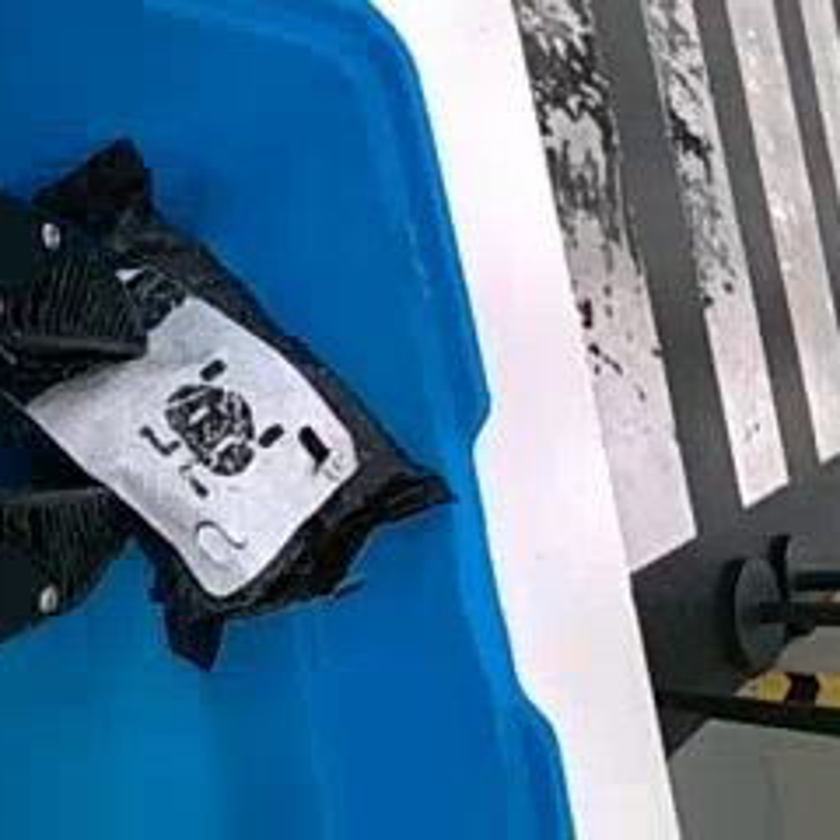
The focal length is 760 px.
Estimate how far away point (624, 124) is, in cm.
210.8
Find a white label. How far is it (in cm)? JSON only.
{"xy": [197, 425], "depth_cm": 18.4}
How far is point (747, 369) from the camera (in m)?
2.456
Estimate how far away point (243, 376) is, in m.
0.192
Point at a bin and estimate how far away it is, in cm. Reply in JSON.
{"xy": [358, 729], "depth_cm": 22.7}
